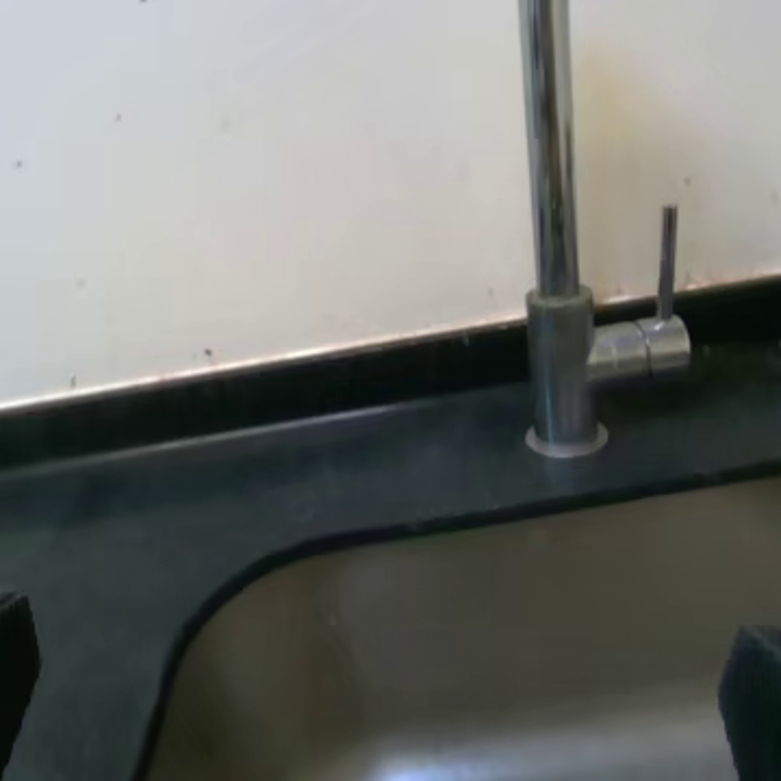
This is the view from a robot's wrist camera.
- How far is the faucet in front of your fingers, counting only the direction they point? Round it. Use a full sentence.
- For the fingertips to be even with the faucet, the arm must advance 31 cm.
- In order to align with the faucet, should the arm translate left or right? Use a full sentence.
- Relative to the end effector, the faucet falls on the right.
